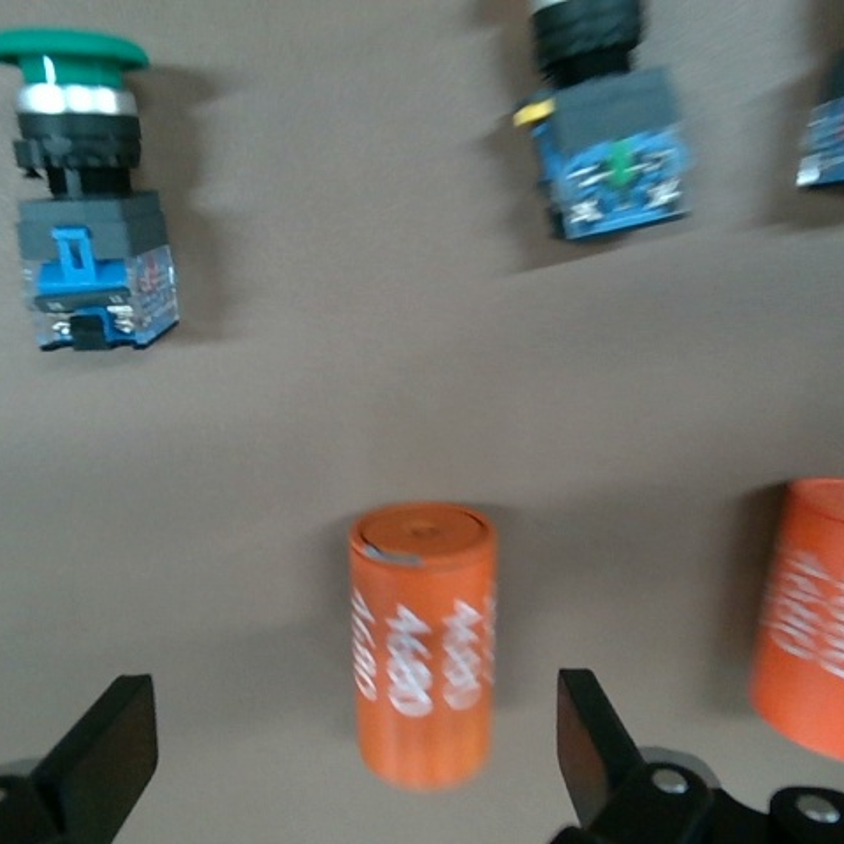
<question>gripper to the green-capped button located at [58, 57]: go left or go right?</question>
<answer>Left</answer>
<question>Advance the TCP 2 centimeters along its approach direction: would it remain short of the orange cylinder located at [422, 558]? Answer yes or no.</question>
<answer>Yes</answer>
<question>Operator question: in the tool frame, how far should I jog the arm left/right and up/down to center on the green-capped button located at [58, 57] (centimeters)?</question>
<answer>Left: 7.1 centimeters, up: 15.0 centimeters</answer>
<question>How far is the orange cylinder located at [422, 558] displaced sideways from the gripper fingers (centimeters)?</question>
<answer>Right: 1.6 centimeters</answer>
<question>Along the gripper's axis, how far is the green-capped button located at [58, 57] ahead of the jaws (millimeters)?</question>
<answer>Around 9 millimeters</answer>
